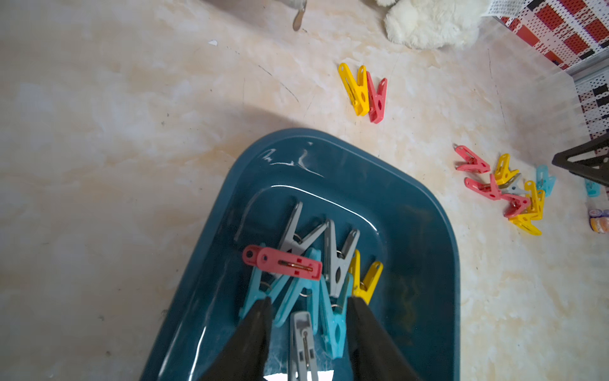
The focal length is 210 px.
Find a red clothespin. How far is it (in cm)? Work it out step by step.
Location: (276, 261)
Endpoints: (242, 253), (322, 273)
Size in pixels = √((322 − 242)² + (273 − 253)²) = 82 px
Physical size ≈ 5.5 cm
Distance from the camera = focal length × physical size ÷ size in pixels = 210 × 5.5 ÷ 82 = 14.1 cm
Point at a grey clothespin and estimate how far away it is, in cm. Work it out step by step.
Location: (303, 359)
Endpoints: (290, 346), (314, 346)
Size in pixels = 314 − 290 = 24 px
Physical size ≈ 1.6 cm
Distance from the camera = focal length × physical size ÷ size in pixels = 210 × 1.6 ÷ 24 = 14.0 cm
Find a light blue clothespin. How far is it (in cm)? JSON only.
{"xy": [299, 283], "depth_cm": 15.4}
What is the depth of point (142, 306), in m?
0.130
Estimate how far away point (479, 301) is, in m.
0.241
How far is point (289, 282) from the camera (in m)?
0.161
